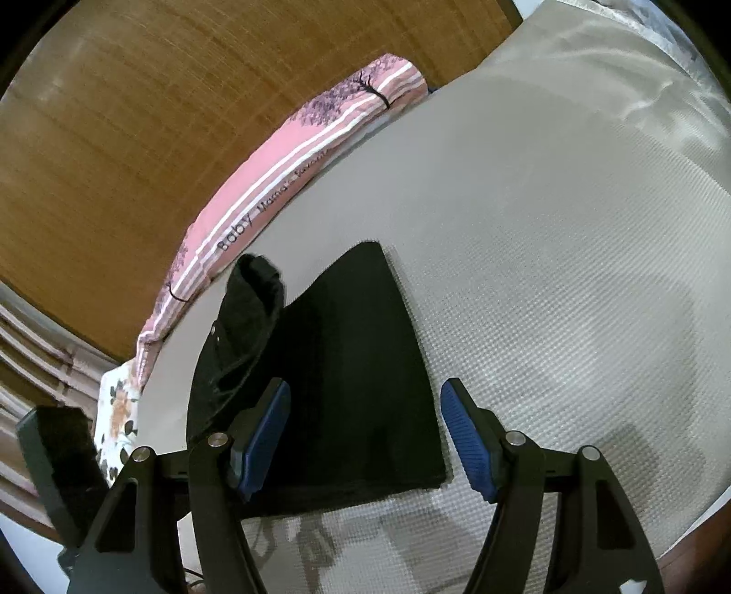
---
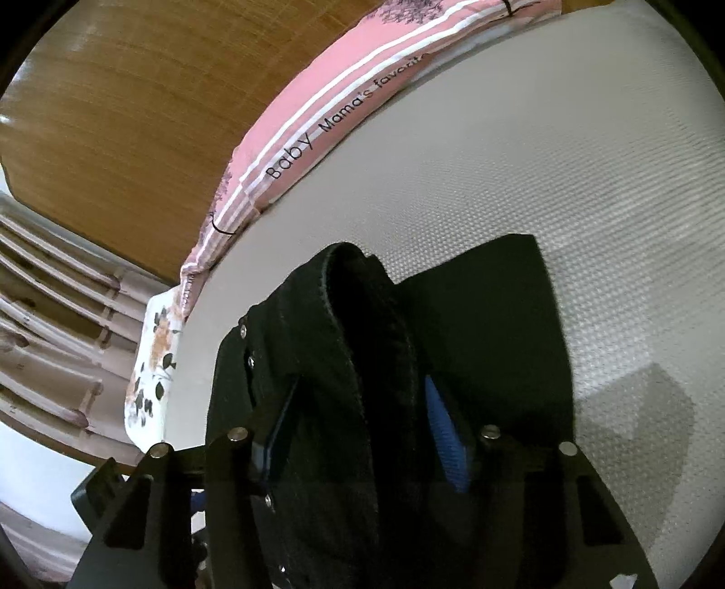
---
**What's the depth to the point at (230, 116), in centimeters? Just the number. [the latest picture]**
44.4

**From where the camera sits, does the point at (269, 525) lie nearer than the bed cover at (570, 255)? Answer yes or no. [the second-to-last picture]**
no

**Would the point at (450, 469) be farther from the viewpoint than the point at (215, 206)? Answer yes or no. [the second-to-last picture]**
no

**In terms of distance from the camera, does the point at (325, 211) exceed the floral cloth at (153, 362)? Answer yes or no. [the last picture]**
no

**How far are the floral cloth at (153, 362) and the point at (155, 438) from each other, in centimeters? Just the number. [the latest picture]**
25.0

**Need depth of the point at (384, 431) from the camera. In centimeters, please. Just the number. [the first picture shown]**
17.1

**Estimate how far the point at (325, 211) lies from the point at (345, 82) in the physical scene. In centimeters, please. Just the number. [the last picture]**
17.2

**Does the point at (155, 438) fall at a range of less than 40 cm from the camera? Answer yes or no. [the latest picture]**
no

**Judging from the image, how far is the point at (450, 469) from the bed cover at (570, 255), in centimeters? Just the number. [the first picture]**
16.1

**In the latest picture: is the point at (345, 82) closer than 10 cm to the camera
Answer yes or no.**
no

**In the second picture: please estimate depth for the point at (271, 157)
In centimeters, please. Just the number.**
35.2

